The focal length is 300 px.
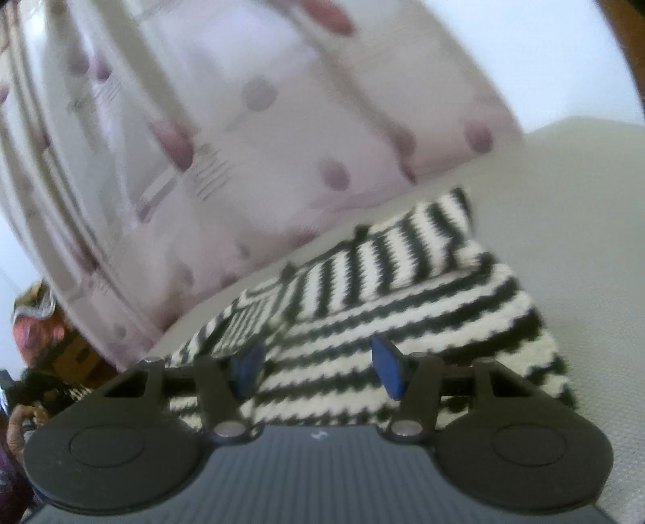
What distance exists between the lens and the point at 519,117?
0.432m

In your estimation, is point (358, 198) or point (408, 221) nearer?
point (408, 221)

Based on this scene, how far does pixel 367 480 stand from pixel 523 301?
169 millimetres

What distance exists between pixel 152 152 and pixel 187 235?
0.778ft

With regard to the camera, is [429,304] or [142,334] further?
[142,334]

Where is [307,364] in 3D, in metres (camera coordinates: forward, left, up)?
(0.255, 0.015, -0.082)

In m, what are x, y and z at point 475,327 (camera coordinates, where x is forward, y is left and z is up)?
(0.175, -0.099, -0.037)

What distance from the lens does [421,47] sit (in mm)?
403

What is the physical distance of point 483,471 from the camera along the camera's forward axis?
4.0cm

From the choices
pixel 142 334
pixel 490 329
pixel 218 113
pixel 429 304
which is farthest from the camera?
pixel 142 334

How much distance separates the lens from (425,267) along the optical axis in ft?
0.888

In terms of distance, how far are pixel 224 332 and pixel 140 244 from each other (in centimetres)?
49.3

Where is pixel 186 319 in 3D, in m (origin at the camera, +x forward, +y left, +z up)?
(0.763, 0.383, -0.134)

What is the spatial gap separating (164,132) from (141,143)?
0.103 m

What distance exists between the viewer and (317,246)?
578 mm

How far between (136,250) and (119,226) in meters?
0.089

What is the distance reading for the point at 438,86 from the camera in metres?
0.437

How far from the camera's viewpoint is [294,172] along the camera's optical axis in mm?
589

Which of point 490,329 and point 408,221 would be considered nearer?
point 490,329

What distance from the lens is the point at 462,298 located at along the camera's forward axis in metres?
0.206

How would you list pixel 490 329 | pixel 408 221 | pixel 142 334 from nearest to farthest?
pixel 490 329 → pixel 408 221 → pixel 142 334

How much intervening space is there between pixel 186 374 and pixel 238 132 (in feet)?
1.922

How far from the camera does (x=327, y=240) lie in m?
0.562
